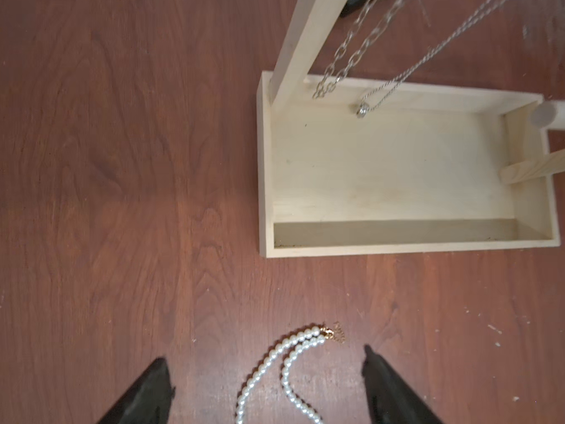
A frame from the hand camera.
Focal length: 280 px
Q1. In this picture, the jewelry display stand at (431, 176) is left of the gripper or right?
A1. Right

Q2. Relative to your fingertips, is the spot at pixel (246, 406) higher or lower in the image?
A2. Lower

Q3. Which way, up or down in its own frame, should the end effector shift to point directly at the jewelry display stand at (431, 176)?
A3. Down

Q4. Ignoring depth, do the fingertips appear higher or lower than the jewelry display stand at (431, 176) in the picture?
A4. Lower

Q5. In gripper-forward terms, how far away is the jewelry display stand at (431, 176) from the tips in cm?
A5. 22.4 centimeters

